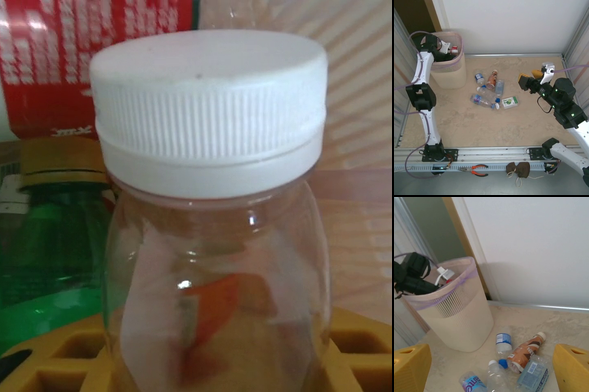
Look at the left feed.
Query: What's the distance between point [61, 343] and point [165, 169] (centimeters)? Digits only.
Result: 4.8
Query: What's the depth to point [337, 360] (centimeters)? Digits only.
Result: 5.7
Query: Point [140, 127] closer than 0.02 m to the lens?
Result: No
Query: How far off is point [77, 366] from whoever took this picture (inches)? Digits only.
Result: 2.4
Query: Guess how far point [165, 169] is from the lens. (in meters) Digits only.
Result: 0.046
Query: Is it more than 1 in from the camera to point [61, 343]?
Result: Yes
